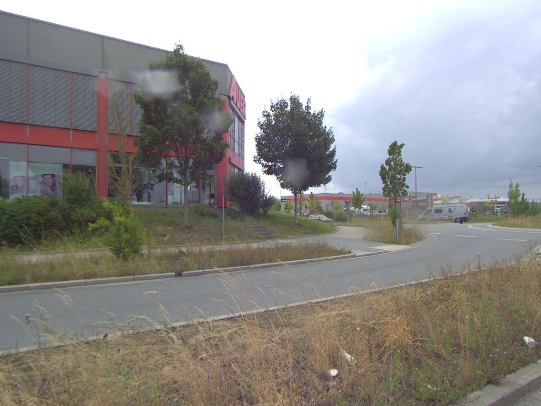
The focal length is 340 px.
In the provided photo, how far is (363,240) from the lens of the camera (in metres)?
16.7

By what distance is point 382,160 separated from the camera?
24.4 meters

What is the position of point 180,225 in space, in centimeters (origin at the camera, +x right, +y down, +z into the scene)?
(-461, 110, 1724)

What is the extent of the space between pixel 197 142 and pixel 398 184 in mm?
13878

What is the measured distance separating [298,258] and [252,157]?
36.9ft

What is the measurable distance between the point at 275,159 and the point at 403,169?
959 cm

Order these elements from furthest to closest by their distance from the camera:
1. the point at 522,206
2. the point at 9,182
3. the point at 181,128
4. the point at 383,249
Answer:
1. the point at 522,206
2. the point at 9,182
3. the point at 181,128
4. the point at 383,249

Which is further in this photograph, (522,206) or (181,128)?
(522,206)

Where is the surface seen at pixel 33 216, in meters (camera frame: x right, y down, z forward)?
(-9.13, 0.51, 12.72)

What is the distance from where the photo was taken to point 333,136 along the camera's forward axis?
21658mm

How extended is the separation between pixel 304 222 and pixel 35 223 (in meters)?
15.1

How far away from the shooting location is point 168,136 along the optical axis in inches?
623

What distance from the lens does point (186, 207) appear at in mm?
20976

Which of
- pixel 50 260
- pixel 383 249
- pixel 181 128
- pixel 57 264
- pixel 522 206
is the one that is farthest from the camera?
pixel 522 206

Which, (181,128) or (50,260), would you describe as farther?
(181,128)

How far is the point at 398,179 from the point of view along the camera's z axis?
24.5m

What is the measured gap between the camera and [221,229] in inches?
668

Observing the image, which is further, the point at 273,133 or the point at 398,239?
the point at 273,133

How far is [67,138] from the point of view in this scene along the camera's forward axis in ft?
66.6

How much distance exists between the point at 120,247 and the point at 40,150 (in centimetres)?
2066

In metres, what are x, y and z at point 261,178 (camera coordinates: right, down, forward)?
(-0.66, -1.68, 24.01)

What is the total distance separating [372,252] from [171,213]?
12173mm

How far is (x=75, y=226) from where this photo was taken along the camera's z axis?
1420 centimetres
